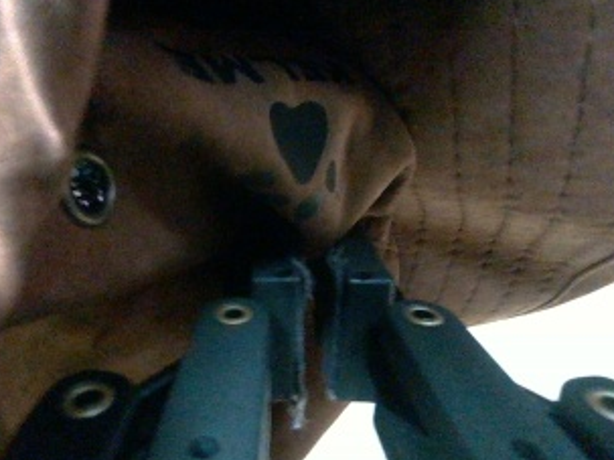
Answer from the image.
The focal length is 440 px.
Straight-line distance, the metal eyelet at column 92, row 189 to point column 126, row 114? -> 13mm
Give me the direct distance from point column 333, row 392 to point column 142, row 335. -> 39mm
Does the metal eyelet at column 92, row 189 sit beyond the 160mm mark from the camera? -> No
Point column 333, row 392 — depth? -> 89mm
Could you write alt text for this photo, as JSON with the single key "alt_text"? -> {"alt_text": "Close-up of a dark gripper's jaws at brown fabric with dark printed shapes and rows of stitching."}
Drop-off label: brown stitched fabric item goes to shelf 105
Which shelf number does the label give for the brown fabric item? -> The label says it goes to shelf 105.
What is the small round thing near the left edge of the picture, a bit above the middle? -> It is a metal-rimmed eyelet set into the brown fabric.
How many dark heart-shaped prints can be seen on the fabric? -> There is one dark heart-shaped print.
